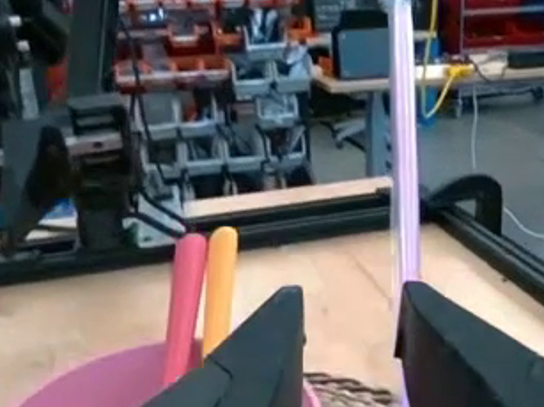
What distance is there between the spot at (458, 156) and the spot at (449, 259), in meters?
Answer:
3.214
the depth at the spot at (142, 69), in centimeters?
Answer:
210.6
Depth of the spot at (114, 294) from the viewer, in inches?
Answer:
21.4
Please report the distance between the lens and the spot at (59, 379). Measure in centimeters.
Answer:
29.8
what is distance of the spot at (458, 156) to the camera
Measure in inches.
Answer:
141.6
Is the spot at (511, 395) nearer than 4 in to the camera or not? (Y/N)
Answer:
Y.
